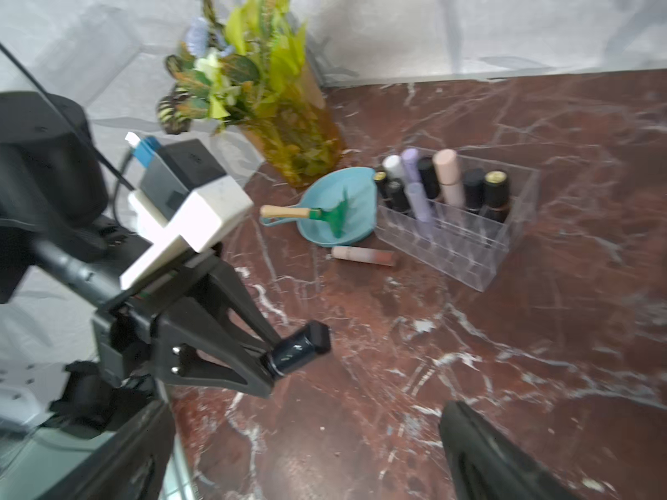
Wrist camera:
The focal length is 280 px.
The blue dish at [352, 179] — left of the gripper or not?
no
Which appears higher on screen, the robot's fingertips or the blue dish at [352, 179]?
the blue dish at [352, 179]
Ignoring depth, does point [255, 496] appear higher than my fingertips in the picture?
no
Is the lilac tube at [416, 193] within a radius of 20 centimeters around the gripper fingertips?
no
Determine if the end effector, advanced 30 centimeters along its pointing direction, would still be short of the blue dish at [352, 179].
yes
